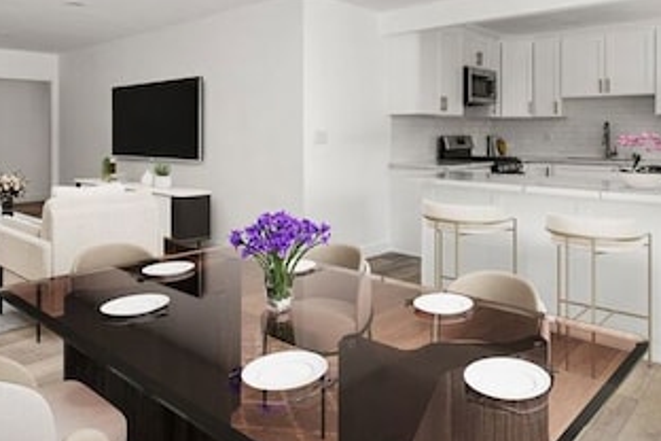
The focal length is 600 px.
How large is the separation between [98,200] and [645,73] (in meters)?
5.85

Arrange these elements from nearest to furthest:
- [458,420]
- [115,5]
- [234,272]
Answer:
[458,420] → [234,272] → [115,5]

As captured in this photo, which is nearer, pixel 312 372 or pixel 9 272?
pixel 312 372

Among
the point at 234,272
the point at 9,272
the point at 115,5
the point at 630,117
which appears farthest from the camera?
the point at 630,117

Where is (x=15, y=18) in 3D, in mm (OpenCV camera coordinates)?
(-3320, -2122, 5681)

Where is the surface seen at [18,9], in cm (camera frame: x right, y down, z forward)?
(-309, -207, 531)

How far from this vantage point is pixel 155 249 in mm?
4475

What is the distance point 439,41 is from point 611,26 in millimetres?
2044

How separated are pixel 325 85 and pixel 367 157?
98 centimetres

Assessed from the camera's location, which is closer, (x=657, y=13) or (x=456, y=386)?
(x=456, y=386)

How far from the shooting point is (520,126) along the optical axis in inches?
320

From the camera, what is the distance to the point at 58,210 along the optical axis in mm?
3746

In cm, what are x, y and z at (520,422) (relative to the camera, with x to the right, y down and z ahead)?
(36, 39, 131)

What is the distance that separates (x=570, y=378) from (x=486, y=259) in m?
3.03

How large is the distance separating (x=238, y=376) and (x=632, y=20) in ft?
21.9

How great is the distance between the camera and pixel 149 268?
2406mm

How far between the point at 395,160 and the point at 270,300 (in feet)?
15.3

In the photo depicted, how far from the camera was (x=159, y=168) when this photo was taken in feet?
20.7

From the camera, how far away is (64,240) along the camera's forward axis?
377 centimetres

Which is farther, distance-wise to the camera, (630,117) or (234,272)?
(630,117)

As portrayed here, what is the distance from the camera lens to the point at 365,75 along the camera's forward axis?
5906 millimetres

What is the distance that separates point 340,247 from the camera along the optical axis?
2906mm

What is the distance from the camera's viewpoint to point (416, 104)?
241 inches
